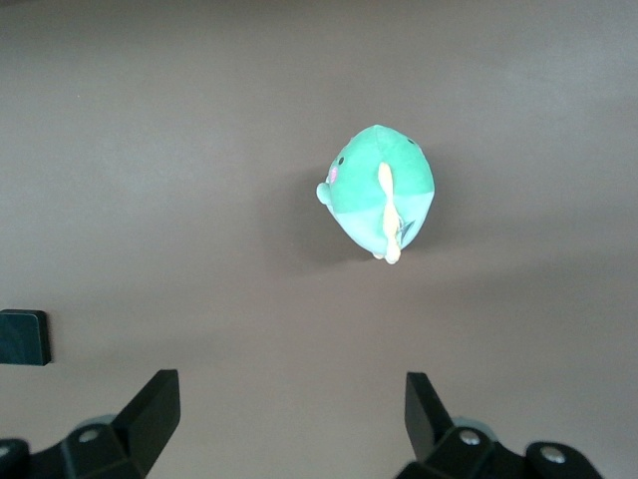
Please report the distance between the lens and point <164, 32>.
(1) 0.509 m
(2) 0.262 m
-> 1
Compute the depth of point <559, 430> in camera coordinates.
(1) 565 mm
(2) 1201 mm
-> 1
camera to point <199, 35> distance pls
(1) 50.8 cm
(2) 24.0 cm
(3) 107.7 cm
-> 1
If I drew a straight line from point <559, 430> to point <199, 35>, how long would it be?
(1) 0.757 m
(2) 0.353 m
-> 1
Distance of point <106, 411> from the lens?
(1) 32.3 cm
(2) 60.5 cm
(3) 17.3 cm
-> 2
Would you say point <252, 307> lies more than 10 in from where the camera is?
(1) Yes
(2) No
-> 1
